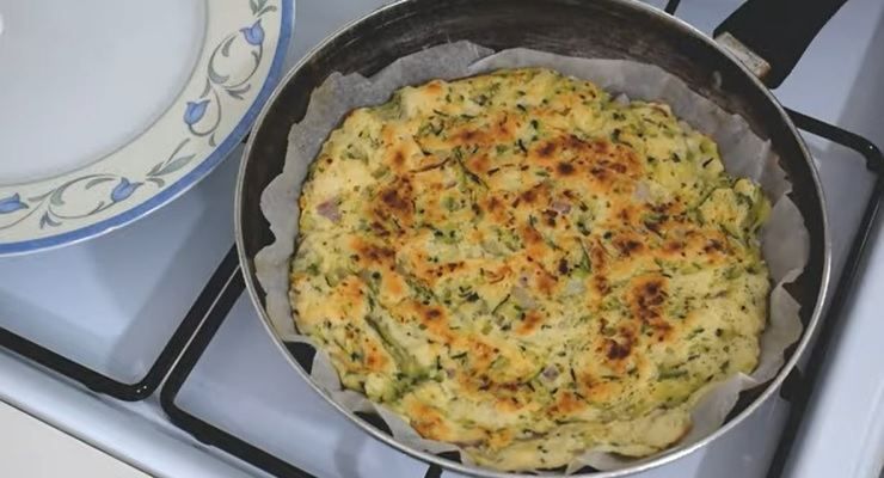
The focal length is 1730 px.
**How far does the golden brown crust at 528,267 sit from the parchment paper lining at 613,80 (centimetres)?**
About 11.2 centimetres

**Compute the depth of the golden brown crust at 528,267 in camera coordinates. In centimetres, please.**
About 77.6 centimetres

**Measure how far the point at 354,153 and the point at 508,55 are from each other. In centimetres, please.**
About 9.2 centimetres

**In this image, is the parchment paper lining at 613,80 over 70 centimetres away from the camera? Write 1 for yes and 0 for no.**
1

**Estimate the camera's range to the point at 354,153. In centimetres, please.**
About 80.8 centimetres

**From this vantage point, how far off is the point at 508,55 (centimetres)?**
About 83.5 centimetres

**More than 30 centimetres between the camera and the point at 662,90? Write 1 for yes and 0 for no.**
1

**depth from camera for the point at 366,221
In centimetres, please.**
About 79.3 centimetres

